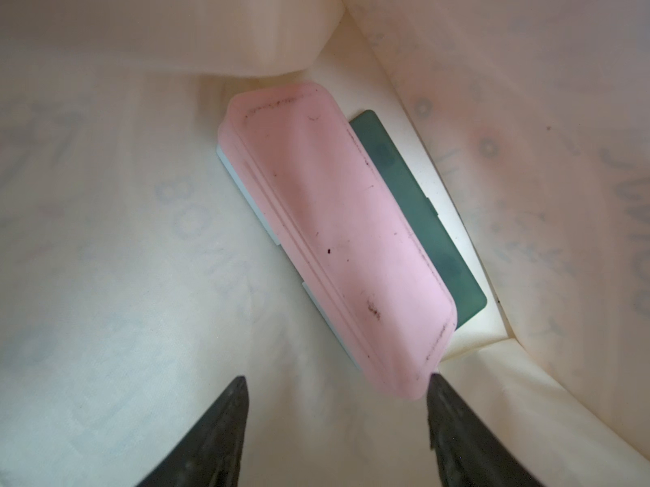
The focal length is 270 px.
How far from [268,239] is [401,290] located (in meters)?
0.090

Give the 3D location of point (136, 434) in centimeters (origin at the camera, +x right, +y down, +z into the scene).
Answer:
(-8.1, 7.6, 12.1)

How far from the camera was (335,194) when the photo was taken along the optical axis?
0.560ft

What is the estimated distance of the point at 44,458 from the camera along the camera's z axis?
0.343 ft

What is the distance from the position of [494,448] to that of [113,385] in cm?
14.3

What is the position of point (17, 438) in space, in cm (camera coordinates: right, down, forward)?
(-11.0, 6.6, 10.2)

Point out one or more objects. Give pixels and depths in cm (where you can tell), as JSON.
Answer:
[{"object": "pink pencil case", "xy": [336, 236], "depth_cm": 16.4}, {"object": "green case", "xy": [419, 212]}]

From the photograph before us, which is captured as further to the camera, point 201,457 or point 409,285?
point 409,285

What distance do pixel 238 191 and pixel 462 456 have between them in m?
0.156

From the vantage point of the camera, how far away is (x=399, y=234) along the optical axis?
0.611 ft

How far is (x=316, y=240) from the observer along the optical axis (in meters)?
0.157

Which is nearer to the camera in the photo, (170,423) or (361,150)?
(170,423)

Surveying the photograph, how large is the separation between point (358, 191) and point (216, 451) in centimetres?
14.3

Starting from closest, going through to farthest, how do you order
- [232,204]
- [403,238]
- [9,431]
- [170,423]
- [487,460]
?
[487,460], [9,431], [170,423], [232,204], [403,238]

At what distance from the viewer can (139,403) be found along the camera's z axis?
0.124 m

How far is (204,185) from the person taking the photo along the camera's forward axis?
16.1 cm

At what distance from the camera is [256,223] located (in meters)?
0.171

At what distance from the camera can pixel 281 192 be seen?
0.154m
